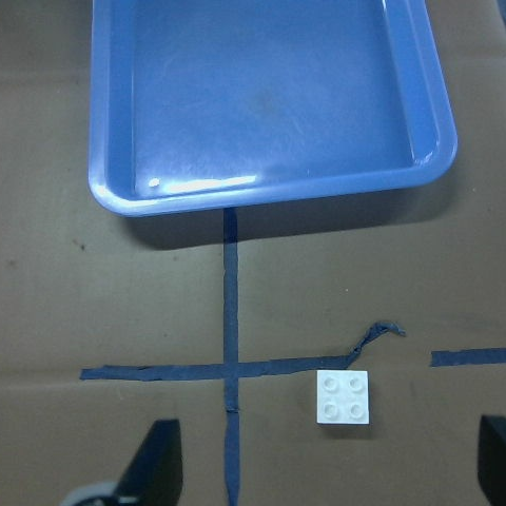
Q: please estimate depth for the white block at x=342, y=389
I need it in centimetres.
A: It's 30.6 centimetres away.
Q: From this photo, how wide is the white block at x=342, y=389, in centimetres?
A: Something like 3.1 centimetres.
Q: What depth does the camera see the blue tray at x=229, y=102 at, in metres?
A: That's 0.400 metres.
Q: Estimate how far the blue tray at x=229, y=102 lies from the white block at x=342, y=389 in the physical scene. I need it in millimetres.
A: roughly 243 millimetres
